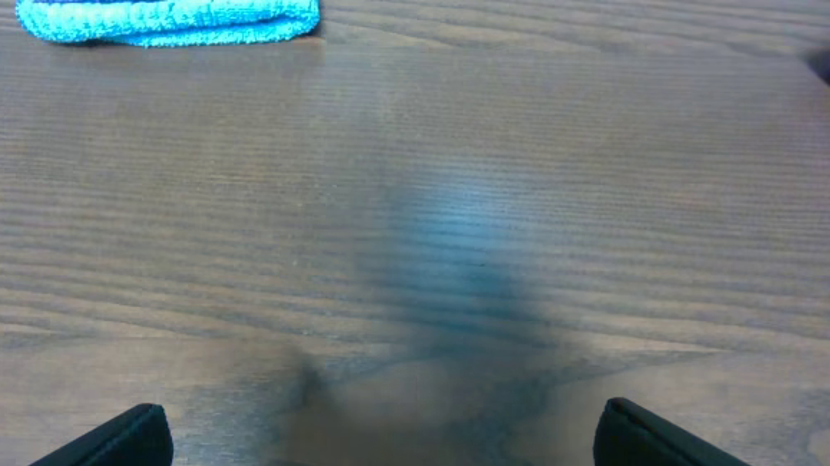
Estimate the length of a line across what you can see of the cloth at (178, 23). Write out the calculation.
Physical size ~ 15.8 cm
Edges: (22, 23), (316, 23)
Size in the image = 316 - 22 = 294 px
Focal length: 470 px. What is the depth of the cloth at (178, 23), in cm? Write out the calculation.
Depth = focal length * physical size / size in the image = 470 * 15.8 / 294 = 25.3 cm
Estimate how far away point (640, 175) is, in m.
0.23
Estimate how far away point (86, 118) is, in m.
0.24
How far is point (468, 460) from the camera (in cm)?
16.5
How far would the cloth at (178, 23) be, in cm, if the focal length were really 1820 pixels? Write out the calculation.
Depth = focal length * physical size / size in the image = 1820 * 15.8 / 294 = 97.8 cm
